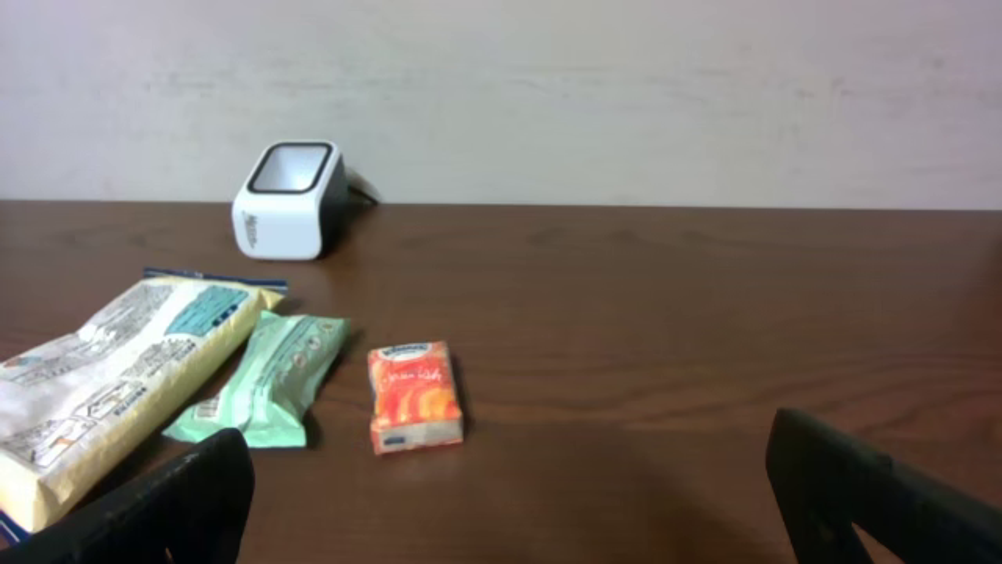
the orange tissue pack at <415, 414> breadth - 5cm
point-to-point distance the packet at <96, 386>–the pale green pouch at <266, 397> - 11cm
